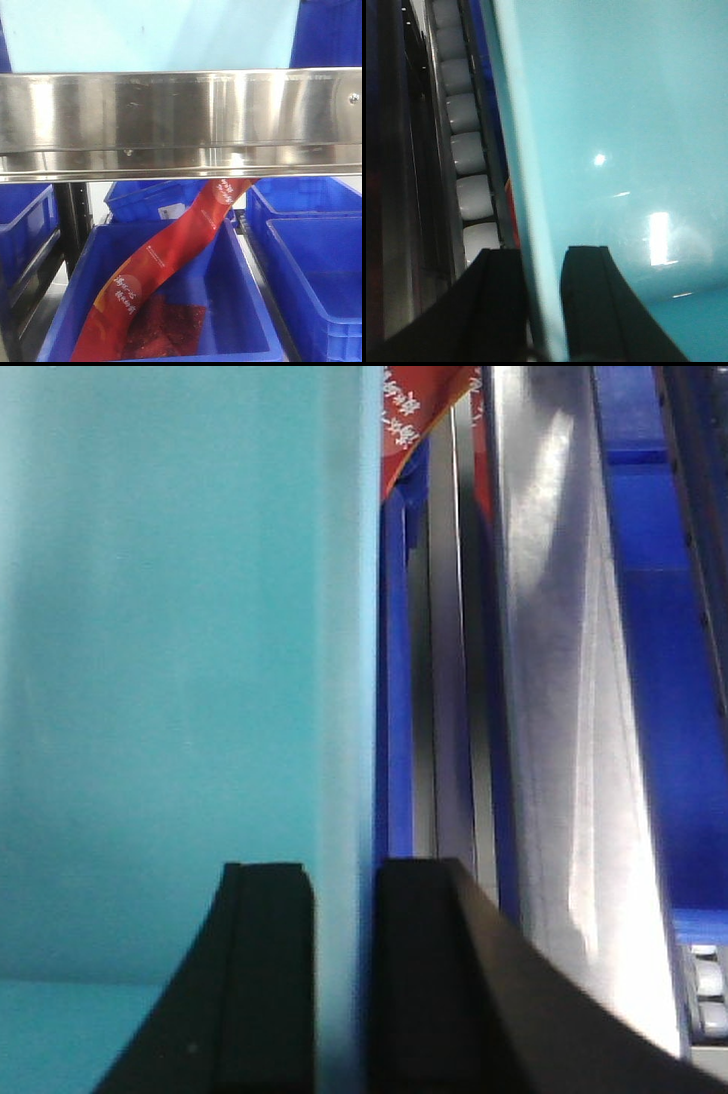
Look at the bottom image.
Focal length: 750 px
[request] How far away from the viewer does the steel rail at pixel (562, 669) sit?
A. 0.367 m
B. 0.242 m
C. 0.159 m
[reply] B. 0.242 m
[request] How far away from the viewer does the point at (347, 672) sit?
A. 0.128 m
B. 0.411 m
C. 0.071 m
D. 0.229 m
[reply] A. 0.128 m
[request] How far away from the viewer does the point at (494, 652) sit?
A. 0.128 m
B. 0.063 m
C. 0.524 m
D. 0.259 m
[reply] D. 0.259 m
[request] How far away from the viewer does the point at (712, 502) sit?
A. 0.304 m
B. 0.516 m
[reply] A. 0.304 m
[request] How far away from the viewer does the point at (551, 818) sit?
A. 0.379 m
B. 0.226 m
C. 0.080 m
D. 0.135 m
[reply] B. 0.226 m
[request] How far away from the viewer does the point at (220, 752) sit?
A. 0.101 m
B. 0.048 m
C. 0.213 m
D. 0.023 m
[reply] C. 0.213 m
